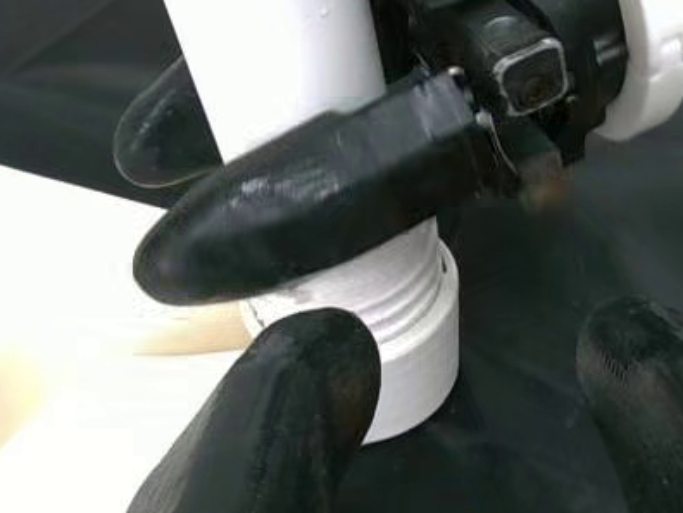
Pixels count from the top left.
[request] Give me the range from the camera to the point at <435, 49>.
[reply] Estimated at 13.0 cm.
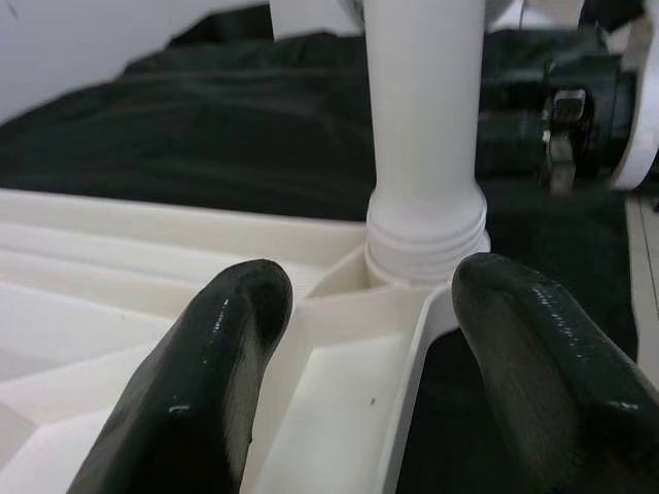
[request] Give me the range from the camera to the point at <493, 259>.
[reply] Estimated at 9.2 cm.
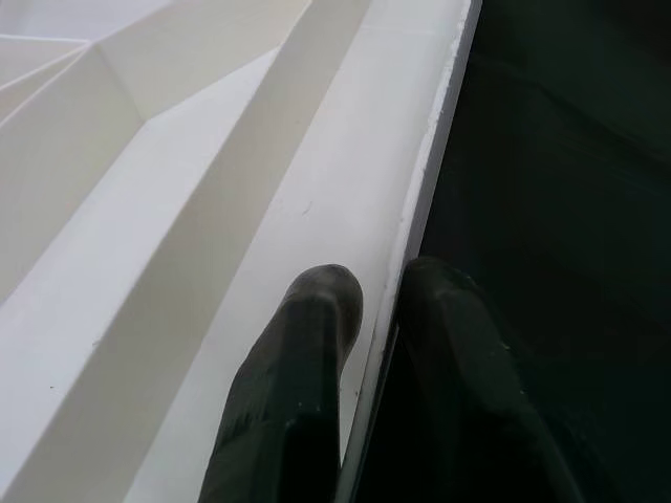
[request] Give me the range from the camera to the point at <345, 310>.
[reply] Estimated at 7.9 cm.
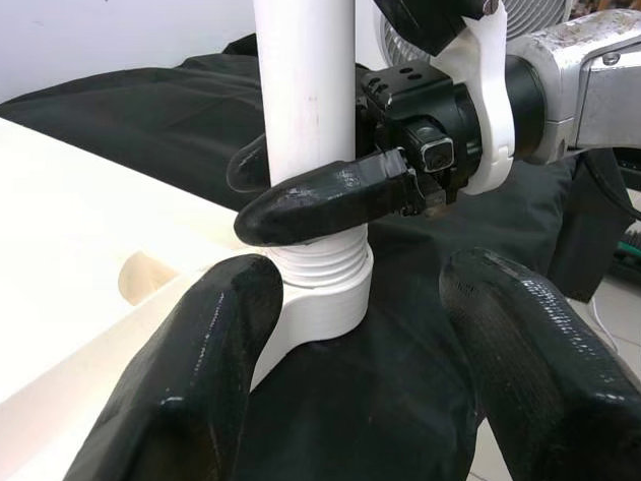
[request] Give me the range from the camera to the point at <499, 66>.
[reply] Estimated at 15.8 cm.
